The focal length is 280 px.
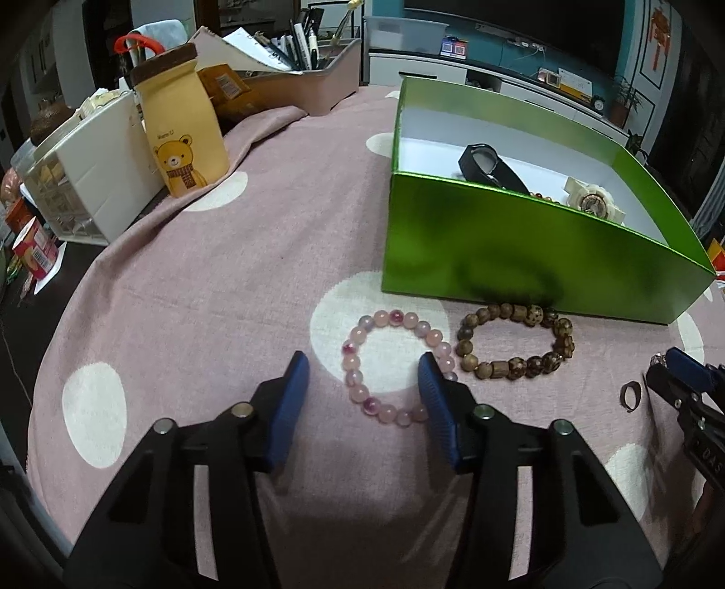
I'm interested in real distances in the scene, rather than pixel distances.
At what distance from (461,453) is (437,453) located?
48 mm

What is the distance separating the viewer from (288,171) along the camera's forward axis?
0.743 feet

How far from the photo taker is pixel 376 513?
0.284 feet

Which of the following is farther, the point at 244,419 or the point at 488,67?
the point at 488,67

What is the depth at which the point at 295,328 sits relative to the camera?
0.14m

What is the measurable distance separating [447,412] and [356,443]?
48 mm

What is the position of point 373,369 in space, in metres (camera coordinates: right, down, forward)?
(0.005, 0.039, 0.127)

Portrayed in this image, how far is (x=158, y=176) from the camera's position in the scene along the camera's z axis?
0.22m

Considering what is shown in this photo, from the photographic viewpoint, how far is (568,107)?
1.19m

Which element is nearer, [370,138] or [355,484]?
[355,484]

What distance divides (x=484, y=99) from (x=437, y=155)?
8.1cm

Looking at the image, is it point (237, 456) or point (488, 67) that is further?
point (488, 67)

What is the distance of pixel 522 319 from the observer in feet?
0.46

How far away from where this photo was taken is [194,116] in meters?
0.17

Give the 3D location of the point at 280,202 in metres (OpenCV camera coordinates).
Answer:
(-0.062, -0.064, 0.199)

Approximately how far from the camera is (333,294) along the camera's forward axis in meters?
0.15

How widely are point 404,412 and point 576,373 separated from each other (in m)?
0.10
